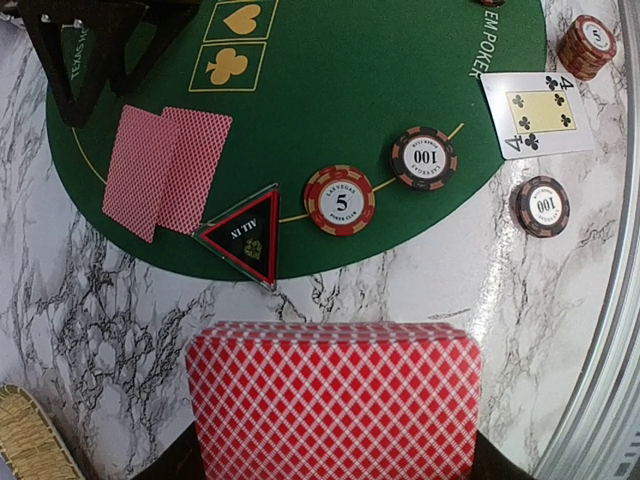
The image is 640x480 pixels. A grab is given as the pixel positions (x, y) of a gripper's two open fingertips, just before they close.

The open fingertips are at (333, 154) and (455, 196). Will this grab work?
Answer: No

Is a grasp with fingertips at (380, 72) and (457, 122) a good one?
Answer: No

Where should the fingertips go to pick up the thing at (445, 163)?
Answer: [[380, 136], [461, 190]]

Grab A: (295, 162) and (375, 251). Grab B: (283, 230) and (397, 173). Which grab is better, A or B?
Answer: A

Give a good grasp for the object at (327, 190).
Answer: [[302, 225], [379, 179]]

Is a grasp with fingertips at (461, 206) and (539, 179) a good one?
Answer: No

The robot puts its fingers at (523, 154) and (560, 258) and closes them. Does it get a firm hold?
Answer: Yes

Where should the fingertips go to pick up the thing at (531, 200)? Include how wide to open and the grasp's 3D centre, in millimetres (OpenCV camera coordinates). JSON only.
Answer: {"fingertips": [[530, 161], [550, 253]], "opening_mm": 63, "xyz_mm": [144, -26, 194]}

